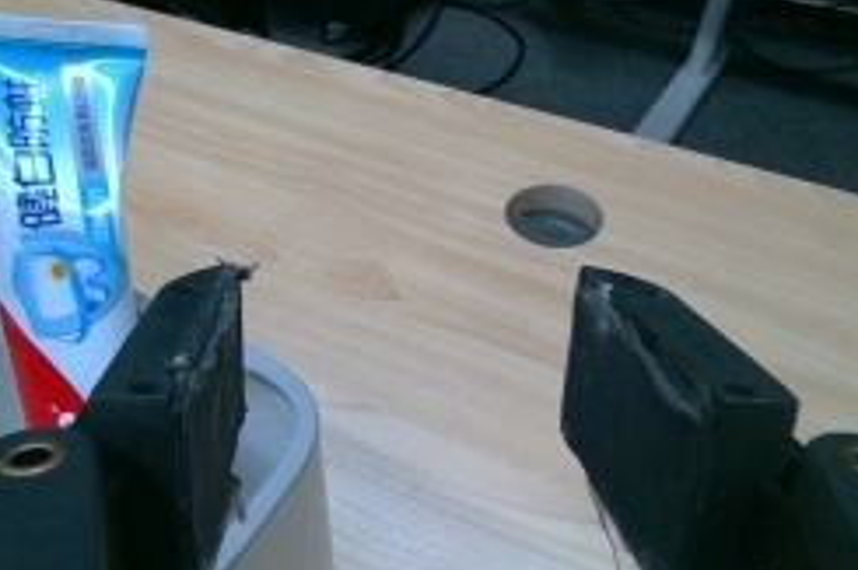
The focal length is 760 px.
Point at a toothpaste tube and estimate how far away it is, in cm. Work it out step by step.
Location: (33, 78)
Opposite edges: (14, 378), (28, 18)
Size in pixels = √((28 − 14)² + (378 − 18)²) = 360 px
Actual size ≈ 9.7 cm
Depth = focal length × actual size ÷ size in pixels = 760 × 9.7 ÷ 360 = 20.5 cm
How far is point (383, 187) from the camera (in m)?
0.417
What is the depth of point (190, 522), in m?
0.075
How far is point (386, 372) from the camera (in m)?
0.333
